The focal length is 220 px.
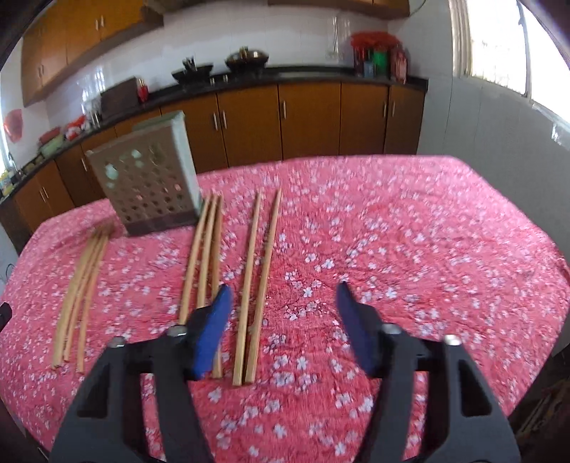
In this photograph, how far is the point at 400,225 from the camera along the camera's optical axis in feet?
0.849

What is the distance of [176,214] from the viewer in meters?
0.269

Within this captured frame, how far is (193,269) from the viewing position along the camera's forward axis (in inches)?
8.56

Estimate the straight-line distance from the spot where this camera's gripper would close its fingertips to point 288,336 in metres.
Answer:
0.059

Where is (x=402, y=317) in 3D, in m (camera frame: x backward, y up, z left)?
(-0.164, -0.077, -0.104)

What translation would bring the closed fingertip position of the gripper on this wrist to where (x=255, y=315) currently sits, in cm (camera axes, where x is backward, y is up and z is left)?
(-4.6, -3.4, 2.5)

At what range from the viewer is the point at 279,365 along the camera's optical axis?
0.477ft

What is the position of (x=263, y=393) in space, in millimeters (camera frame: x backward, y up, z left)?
(-129, -119, 16)

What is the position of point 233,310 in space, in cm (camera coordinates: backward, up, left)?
(-18.5, -7.1, 4.5)

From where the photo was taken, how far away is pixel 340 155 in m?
1.513

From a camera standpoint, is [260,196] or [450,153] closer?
[260,196]

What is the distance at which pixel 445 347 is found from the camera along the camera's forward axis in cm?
5.6

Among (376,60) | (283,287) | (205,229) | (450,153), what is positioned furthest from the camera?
(376,60)

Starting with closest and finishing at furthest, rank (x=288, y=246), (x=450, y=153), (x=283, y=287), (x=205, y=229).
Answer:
1. (x=283, y=287)
2. (x=288, y=246)
3. (x=205, y=229)
4. (x=450, y=153)

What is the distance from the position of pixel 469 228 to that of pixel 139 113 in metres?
1.625

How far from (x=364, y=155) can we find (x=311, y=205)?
4.805ft

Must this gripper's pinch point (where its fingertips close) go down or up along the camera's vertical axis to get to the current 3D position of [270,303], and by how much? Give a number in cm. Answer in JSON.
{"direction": "down", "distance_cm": 2.8}

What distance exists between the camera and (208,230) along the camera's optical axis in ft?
0.853

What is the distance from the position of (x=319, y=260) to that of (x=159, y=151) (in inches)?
8.42

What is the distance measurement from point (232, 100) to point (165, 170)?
3.873 feet

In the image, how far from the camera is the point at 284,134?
1.351m

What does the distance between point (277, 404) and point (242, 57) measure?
161.2 cm

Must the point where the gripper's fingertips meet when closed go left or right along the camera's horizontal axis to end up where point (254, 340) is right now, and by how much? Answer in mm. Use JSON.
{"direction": "left", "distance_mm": 25}

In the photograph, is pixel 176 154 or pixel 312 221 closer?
pixel 176 154

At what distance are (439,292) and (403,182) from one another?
0.234m

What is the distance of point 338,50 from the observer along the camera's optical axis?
4.590 feet

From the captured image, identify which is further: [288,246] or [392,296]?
[288,246]
